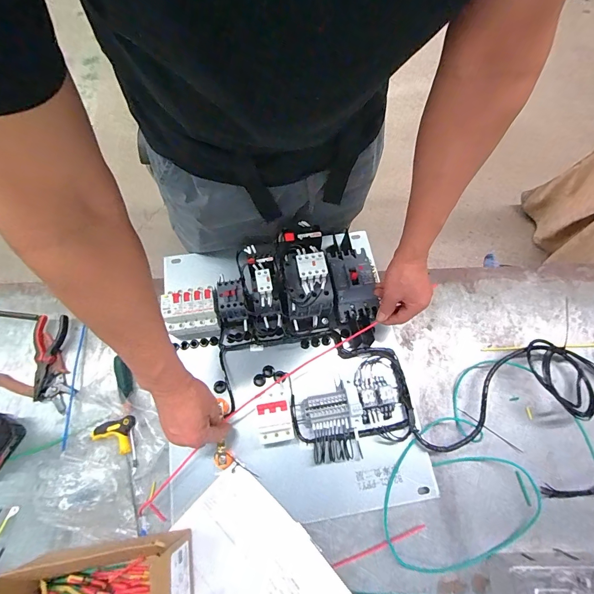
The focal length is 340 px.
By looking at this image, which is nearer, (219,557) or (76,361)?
(219,557)

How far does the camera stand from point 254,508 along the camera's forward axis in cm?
54.3

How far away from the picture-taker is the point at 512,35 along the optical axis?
0.956ft

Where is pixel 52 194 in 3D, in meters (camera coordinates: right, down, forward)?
(-0.177, -0.075, 0.248)

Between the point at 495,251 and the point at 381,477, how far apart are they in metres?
1.228

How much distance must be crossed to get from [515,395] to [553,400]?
6.2 cm

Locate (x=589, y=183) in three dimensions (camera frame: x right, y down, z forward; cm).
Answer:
(100.1, -38.8, 117.2)

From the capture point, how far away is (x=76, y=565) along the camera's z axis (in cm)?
50.6

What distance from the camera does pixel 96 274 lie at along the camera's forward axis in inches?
11.55

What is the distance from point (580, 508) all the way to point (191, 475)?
634mm

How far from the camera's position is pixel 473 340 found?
0.662 meters

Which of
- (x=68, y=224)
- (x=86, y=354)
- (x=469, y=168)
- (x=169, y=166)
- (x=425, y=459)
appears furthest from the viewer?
(x=86, y=354)

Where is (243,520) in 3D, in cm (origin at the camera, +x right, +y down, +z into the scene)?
(-8.5, 35.2, 54.0)

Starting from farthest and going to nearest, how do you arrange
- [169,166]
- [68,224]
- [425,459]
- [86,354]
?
1. [86,354]
2. [425,459]
3. [169,166]
4. [68,224]

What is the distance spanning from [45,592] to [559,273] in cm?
103.1

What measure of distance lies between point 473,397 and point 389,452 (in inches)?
7.33

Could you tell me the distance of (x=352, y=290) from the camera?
60.9 cm

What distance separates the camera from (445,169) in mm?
405

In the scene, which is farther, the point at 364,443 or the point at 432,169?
the point at 364,443

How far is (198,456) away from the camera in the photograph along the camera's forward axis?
1.838 ft

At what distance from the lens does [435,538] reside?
1.778 ft

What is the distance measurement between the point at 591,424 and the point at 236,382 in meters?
0.613

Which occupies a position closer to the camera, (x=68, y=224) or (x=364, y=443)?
(x=68, y=224)
